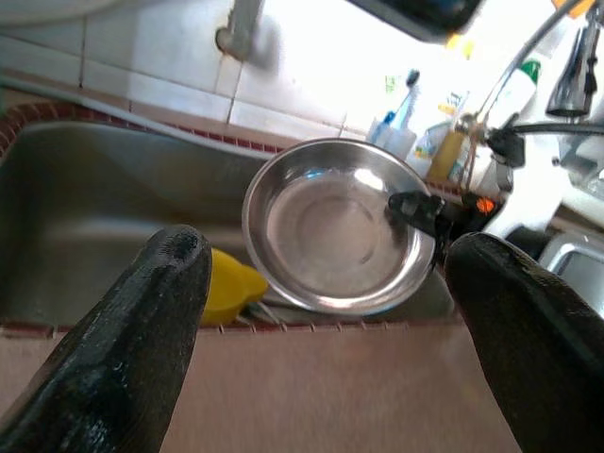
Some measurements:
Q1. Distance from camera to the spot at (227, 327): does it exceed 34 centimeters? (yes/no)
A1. No.

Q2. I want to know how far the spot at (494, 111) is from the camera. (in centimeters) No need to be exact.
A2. About 68 centimeters.

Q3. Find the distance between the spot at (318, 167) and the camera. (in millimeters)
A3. About 355 millimeters.

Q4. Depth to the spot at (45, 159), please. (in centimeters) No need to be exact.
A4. About 37 centimeters.

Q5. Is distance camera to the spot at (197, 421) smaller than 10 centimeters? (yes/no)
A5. No.

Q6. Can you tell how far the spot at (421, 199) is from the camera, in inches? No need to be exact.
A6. About 12 inches.

